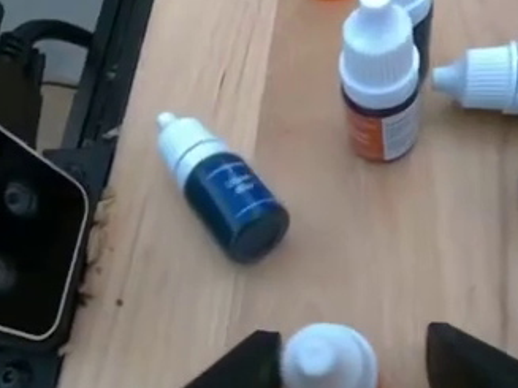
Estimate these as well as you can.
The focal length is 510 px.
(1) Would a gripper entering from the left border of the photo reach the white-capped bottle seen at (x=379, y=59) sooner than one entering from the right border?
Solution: no
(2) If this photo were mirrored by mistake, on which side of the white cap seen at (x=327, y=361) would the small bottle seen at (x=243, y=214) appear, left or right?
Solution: right
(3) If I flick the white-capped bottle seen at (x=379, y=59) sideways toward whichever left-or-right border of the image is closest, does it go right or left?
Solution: right
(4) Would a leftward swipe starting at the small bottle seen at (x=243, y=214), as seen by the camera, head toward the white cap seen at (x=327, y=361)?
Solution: no
